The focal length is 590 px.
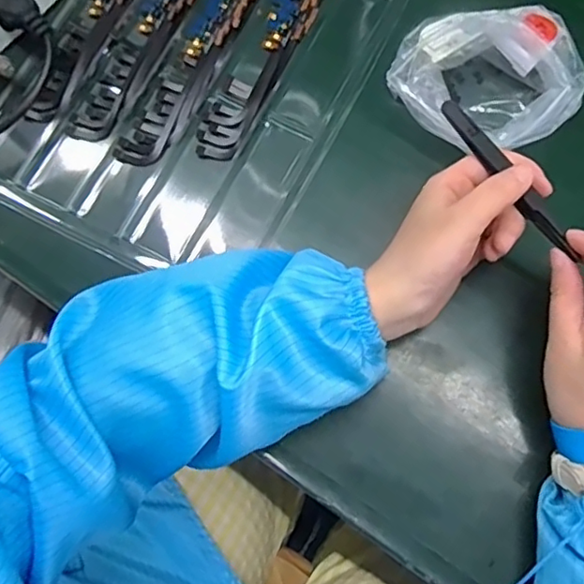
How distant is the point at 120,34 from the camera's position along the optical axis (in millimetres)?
444

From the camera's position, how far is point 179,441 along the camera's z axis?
0.345m

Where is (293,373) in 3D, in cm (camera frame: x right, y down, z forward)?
(0.2, 4.4, 32.2)

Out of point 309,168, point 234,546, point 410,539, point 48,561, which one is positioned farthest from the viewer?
point 234,546

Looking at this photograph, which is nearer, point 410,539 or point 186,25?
point 410,539

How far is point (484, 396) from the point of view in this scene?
365mm

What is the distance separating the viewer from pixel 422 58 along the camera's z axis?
38.2 centimetres

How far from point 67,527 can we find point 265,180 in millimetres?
241

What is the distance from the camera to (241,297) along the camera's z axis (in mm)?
340

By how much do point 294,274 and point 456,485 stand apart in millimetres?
165

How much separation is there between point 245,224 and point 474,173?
0.158 meters

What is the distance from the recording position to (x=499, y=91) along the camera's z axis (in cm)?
41.0

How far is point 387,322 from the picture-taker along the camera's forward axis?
0.333 m

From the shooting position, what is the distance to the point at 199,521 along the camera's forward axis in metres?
0.528

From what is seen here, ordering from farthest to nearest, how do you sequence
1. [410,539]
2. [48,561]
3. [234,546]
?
[234,546]
[410,539]
[48,561]

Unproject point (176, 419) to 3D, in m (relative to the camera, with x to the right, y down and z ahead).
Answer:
(-0.063, 0.071, 0.336)

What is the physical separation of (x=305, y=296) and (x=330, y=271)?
0.087 ft

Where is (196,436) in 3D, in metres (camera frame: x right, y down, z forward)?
(-0.053, 0.082, 0.344)

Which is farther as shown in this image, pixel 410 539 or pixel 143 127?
pixel 143 127

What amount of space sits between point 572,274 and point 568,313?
0.84 inches

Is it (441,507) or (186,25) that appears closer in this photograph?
(441,507)

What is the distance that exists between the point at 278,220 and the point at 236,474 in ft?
0.972

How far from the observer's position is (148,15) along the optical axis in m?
0.445
